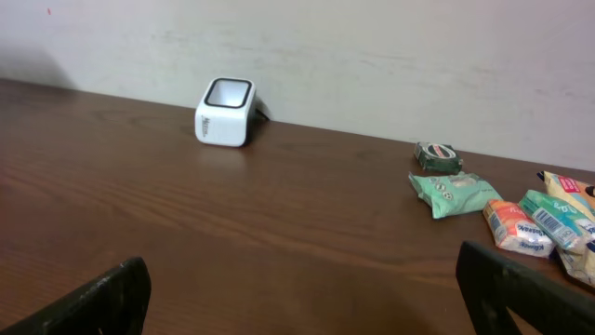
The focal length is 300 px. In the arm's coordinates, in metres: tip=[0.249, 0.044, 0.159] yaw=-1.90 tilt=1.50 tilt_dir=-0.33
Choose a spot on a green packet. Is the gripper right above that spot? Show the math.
Green packet: at (457, 194)
Spot straight below the gripper: below the picture
Offset right in the picture: about 0.223 m
Offset up in the picture: about 0.263 m
Picture right, in the arm's axes = (cos(yaw), sin(yaw)) = (cos(-1.90), sin(-1.90)) = (-0.323, -0.946)
Picture up, in the arm's axes = (-sin(yaw), cos(yaw)) = (0.946, -0.323)
Move = offset right * picture right + offset up * picture up = 0.223 * (-0.323, -0.946) + 0.263 * (0.946, -0.323) = (0.177, -0.296) m
Target = tip + move = (0.249, 0.044) + (0.177, -0.296) = (0.426, -0.252) m
Length of the move = sqrt(0.177^2 + (-0.296)^2) = 0.345 m
Lined up (within 0.02 m)? 0.345 >= 0.02, so no
